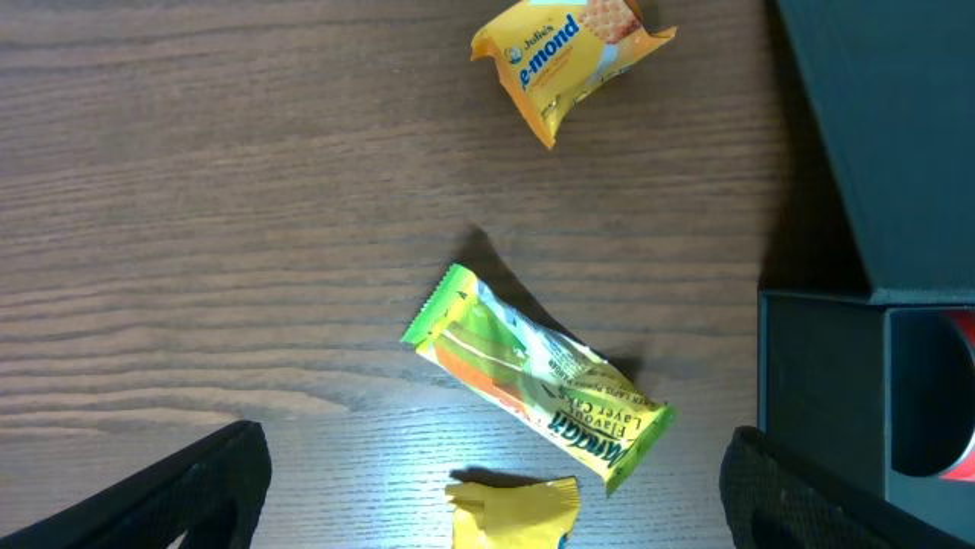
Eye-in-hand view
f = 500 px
Seen from the wrist camera, the yellow packet located at (506, 517) sits off the gripper axis vertically, at 12.9 cm down.
The forward offset of the yellow packet located at (506, 517) from the gripper's fingertips along the gripper's pointing direction is 8.5 cm.
The green packet located at (540, 374) sits 13.3 cm from the gripper's fingertips.
